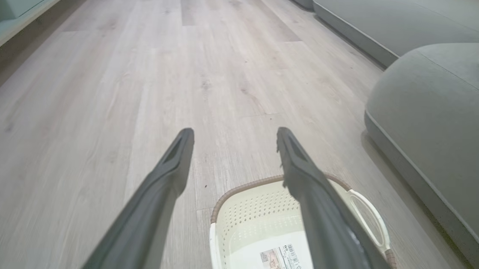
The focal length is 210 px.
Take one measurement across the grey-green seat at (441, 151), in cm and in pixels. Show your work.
True size ~ 45.8 cm
Edges: (441, 44), (441, 224)
Size in the image = 224 - 44 = 180 px
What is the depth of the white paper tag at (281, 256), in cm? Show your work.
True size ~ 8.4 cm
Edges: (260, 256), (297, 256)
Size in the image = 297 - 260 = 37 px
Depth = focal length * true size / size in the image = 210 * 8.4 / 37 = 47.7 cm
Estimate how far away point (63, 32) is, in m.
1.294
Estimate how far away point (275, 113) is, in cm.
84.1
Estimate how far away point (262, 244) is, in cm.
48.4
